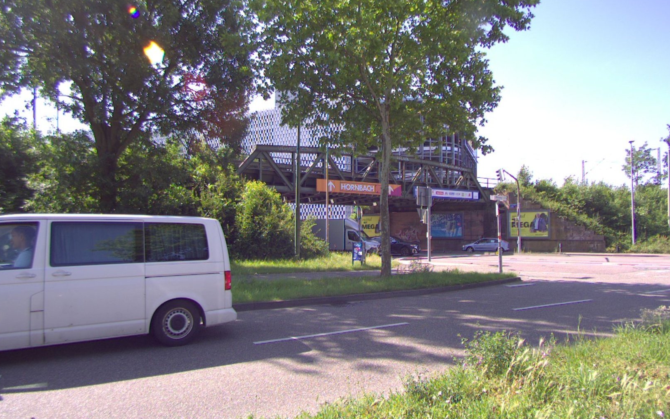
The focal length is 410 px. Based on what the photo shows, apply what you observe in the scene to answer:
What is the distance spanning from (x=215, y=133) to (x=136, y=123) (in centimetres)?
378

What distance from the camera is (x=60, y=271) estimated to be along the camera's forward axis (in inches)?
198

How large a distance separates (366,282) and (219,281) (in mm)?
6179

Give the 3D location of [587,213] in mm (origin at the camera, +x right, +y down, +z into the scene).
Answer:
(25926, 432, 43318)

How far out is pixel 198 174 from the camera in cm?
2432

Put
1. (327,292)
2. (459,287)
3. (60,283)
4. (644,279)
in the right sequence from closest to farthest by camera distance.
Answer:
(60,283)
(327,292)
(459,287)
(644,279)

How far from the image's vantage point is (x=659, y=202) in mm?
49894

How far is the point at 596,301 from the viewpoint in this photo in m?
9.61

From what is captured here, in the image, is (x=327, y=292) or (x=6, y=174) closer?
(x=327, y=292)

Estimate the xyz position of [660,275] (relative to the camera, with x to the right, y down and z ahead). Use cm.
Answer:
(1258, 247, 1632)

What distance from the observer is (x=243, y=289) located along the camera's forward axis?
246 inches

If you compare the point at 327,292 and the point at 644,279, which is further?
the point at 644,279

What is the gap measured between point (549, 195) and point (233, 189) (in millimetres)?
35559

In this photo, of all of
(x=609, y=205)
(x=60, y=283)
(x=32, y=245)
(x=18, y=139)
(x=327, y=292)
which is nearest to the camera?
(x=60, y=283)

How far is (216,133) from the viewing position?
1774 cm

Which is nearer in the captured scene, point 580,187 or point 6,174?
point 6,174

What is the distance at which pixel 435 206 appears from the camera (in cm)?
4823

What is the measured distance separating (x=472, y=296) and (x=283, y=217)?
15.9 meters

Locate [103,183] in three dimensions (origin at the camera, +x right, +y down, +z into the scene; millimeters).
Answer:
(-10693, -1155, 18294)

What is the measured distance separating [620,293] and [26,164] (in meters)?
25.2

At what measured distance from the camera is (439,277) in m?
13.3

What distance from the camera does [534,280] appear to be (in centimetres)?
1477

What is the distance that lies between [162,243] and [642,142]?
5923cm
